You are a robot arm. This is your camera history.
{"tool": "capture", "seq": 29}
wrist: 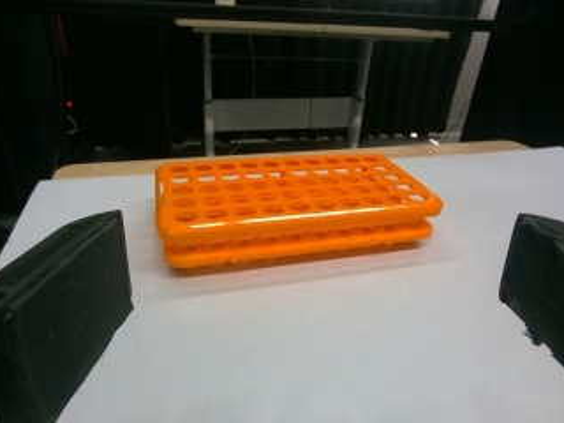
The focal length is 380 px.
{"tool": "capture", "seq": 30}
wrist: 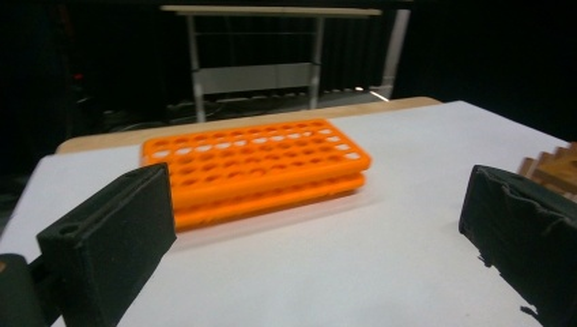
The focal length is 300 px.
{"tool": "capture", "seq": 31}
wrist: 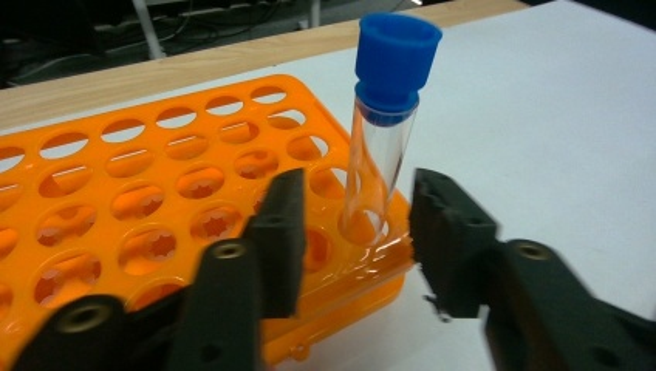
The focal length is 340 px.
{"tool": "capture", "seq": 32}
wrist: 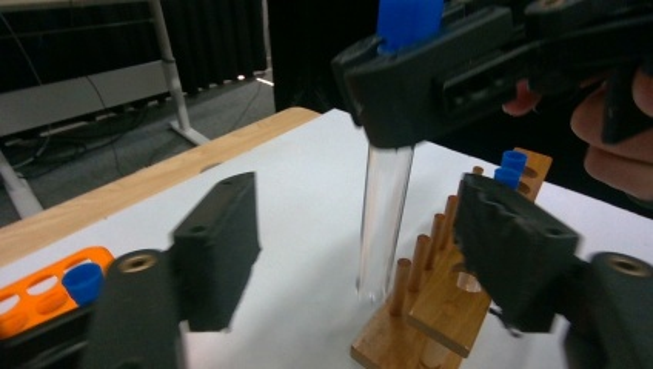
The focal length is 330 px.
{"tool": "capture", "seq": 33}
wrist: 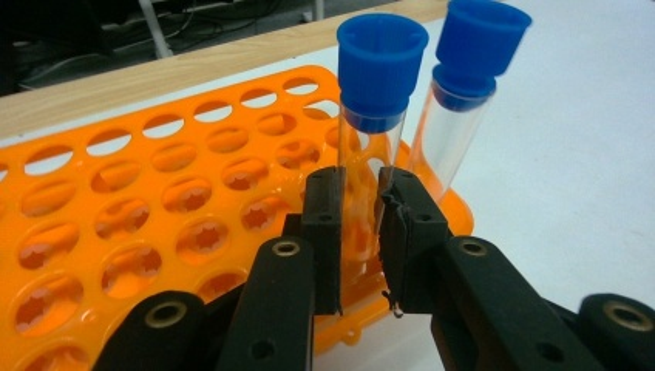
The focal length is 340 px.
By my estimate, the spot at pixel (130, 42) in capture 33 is 161.2 centimetres from the camera.
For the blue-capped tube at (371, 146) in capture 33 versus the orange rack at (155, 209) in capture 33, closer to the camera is the blue-capped tube.
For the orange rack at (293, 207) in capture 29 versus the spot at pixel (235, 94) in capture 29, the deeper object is the spot at pixel (235, 94) in capture 29.
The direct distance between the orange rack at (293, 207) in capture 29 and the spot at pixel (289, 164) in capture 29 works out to 9.0 centimetres.
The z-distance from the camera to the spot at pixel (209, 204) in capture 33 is 11.9 centimetres.
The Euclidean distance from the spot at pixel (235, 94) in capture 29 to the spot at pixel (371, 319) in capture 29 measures 190.7 centimetres.
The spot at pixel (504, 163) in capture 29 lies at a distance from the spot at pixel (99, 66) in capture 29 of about 175.3 centimetres.
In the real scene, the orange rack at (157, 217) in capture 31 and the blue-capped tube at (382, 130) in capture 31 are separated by 8.5 centimetres, point to point.
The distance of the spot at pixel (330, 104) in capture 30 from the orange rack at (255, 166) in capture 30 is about 214.7 centimetres.
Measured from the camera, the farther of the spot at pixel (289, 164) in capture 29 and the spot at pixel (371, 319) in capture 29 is the spot at pixel (289, 164) in capture 29.
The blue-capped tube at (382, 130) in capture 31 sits 7.6 centimetres from the camera.
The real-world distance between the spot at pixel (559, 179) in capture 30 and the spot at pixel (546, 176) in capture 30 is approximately 0.9 centimetres.
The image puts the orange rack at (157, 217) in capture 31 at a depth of 11.6 centimetres.
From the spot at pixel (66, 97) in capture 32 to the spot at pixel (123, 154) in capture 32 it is 34.0 centimetres.
